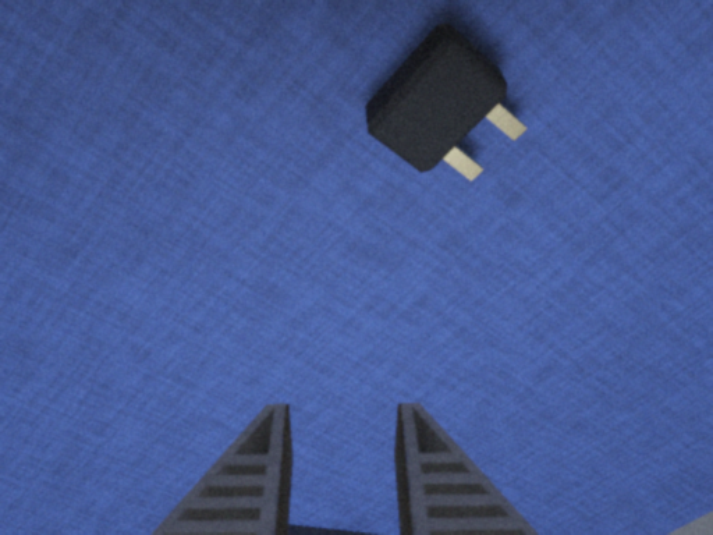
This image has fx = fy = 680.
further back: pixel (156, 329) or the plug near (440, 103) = pixel (156, 329)
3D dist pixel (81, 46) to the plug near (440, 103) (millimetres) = 126
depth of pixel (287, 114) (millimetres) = 255
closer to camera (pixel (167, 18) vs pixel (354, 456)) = pixel (167, 18)
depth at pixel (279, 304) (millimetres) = 313
